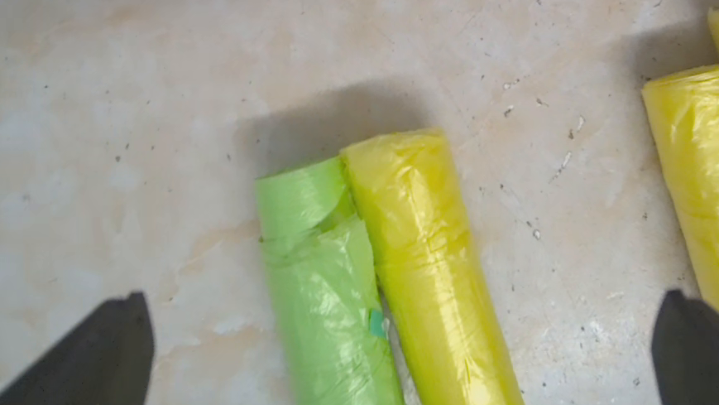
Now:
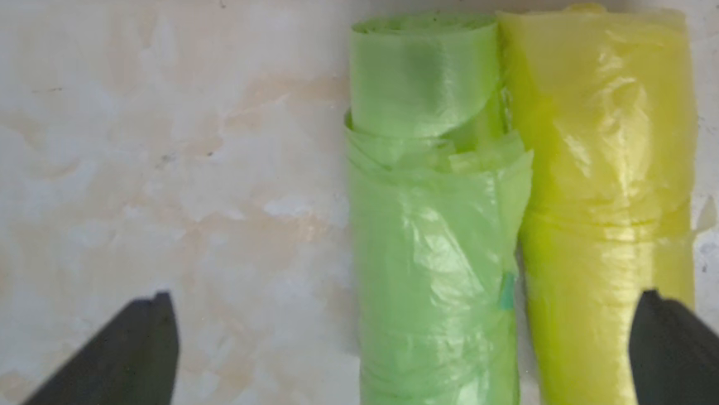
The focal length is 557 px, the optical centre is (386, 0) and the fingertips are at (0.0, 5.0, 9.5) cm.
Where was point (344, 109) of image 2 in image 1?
[258, 237]
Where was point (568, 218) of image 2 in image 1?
[398, 260]
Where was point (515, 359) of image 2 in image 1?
[395, 373]
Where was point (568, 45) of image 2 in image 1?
[373, 157]
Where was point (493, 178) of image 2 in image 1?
[343, 241]
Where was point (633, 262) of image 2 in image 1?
[437, 275]
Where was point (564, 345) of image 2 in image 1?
[419, 351]
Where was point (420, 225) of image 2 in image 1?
[310, 287]
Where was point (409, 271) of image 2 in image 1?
[309, 321]
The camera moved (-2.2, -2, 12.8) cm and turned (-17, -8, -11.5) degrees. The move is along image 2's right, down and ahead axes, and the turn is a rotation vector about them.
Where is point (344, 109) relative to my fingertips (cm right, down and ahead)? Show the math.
In image 1: (258, 237)
Lens distortion: small, but non-square pixels can throw off triangulation
Depth by eye ~ 20.0 cm
Right of the camera ~ -1.5 cm
Down from the camera ~ 3.6 cm
From the fingertips = (right, down, depth) - fingertips = (-1.5, 3.6, 20.0) - (0.0, 5.0, 9.5) = (-1.5, -1.4, 10.5) cm
Between the fingers? no
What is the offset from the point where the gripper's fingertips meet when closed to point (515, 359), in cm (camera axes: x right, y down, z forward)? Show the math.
In image 1: (395, 373)
Lens distortion: small
With the camera's turn undone = (395, 373) rotated by (17, 8, 11.5) degrees = (417, 172)
Parallax in y = 172 - 359 = -187 px
Pixels from centre = 172 - 0 = 172 px
Depth = (focal length * move down - pixels from centre * move ahead) / parallax = (557 * (-2) - 172 * 12.8) / (-187) = (-1114 - 2201.6) / (-187) = -3315.6 / (-187) = 17.7 cm
Right of the camera ~ 4.0 cm
Down from the camera ~ 10.6 cm
From the fingertips = (right, down, depth) - fingertips = (4.0, 10.6, 17.7) - (0.0, 5.0, 9.5) = (4.0, 5.6, 8.2) cm
Between the fingers? no
